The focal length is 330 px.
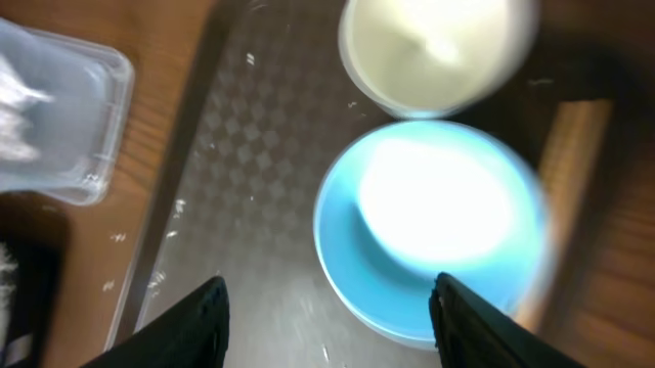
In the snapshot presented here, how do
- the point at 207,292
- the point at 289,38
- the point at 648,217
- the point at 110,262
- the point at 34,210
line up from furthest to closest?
the point at 34,210 > the point at 110,262 > the point at 289,38 > the point at 648,217 > the point at 207,292

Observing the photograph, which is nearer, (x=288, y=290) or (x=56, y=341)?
(x=288, y=290)

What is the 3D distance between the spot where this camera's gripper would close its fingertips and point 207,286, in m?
0.033

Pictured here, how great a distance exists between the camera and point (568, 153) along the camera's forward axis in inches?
8.01

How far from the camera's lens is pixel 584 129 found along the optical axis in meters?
0.202

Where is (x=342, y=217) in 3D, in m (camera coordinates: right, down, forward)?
(0.011, 0.022, 0.208)

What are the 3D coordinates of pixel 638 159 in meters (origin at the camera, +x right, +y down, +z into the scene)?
(0.188, -0.013, 0.197)

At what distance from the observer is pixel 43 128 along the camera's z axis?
1.001 ft

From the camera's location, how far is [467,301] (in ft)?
0.246

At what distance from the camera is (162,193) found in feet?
0.916

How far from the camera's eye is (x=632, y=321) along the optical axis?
0.196 m

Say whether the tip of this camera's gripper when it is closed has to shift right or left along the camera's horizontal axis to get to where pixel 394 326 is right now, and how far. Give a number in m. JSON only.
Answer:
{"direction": "right", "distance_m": 0.039}

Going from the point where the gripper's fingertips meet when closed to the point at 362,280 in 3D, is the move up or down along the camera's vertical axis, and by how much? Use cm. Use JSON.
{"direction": "down", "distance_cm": 2.5}

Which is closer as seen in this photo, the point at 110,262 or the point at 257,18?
the point at 257,18

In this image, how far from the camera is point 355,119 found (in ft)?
0.784

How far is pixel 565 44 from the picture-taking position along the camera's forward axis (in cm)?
20.7

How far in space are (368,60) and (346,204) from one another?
0.089 meters

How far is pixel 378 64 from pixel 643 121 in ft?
0.562

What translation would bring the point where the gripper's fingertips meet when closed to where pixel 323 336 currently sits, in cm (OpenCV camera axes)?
(0.0, 7.8, 14.7)

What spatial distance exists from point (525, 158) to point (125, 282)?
329 millimetres

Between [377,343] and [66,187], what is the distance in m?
0.307

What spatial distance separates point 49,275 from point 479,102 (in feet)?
1.295

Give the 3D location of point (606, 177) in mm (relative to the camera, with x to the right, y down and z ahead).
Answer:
(172, -3, 200)

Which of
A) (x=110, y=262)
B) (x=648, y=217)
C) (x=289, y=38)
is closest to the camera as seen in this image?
(x=648, y=217)

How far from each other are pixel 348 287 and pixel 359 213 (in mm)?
48

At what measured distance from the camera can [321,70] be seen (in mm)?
247

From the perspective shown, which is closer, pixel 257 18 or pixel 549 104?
pixel 549 104
